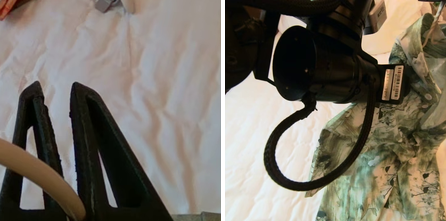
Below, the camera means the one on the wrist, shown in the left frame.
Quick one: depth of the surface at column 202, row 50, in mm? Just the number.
669
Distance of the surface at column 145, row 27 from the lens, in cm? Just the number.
71.1
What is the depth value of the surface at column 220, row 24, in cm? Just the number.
69.2
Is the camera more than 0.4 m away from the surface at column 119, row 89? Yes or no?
Yes.
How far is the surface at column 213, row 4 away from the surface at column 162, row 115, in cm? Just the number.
24.6
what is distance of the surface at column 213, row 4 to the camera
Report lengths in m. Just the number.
0.716
